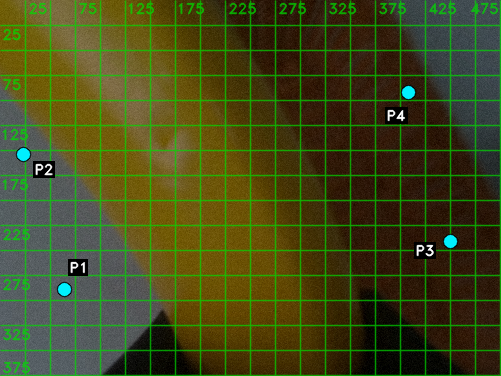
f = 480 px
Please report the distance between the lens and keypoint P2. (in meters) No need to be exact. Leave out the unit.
0.30
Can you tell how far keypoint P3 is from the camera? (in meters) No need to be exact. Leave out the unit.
0.31
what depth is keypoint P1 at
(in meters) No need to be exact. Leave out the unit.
0.29
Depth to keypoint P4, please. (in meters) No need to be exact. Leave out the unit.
0.30
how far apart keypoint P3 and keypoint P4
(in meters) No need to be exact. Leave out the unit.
0.10
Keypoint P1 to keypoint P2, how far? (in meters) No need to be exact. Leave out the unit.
0.09
